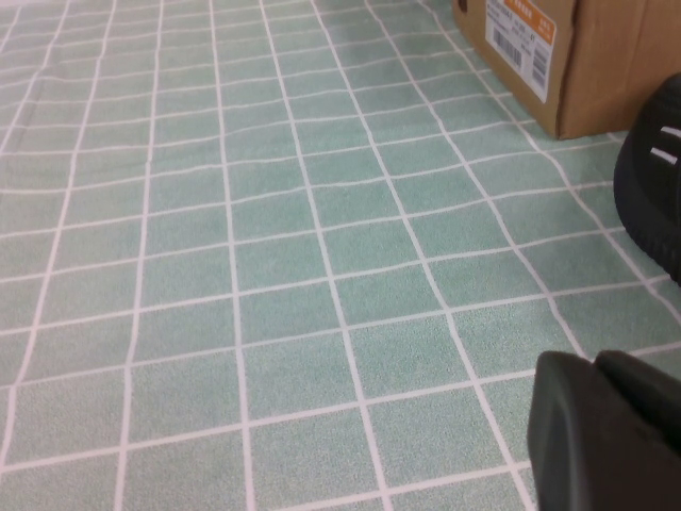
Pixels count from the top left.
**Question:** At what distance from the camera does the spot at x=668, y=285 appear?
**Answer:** 0.302 m, roughly.

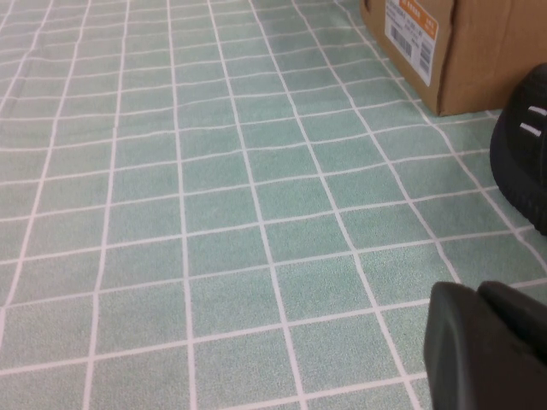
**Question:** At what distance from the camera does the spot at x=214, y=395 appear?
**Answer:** 0.238 m, roughly.

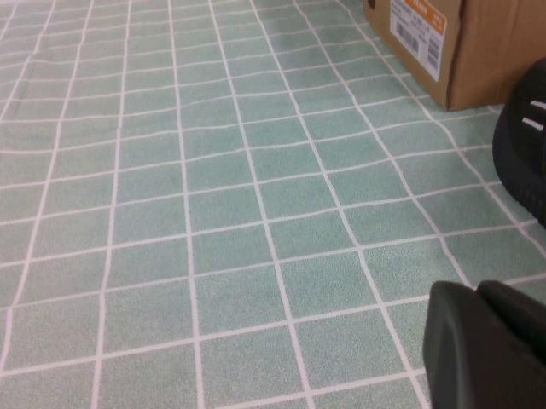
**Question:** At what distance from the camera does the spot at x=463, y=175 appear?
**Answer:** 0.344 m, roughly.

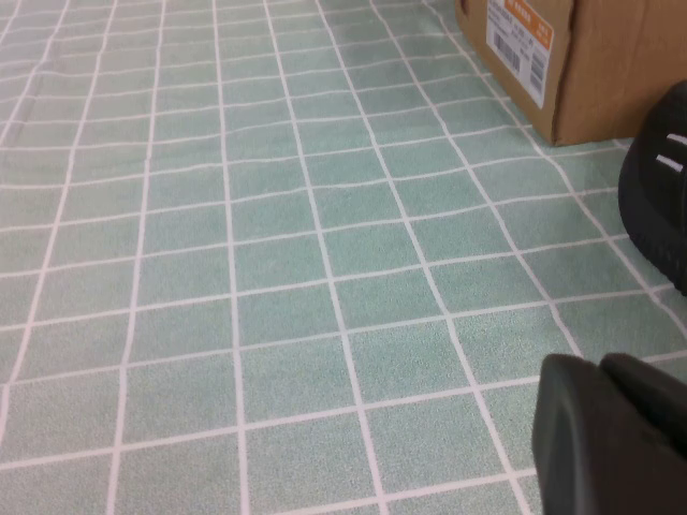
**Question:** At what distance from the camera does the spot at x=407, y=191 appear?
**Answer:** 0.377 m, roughly.

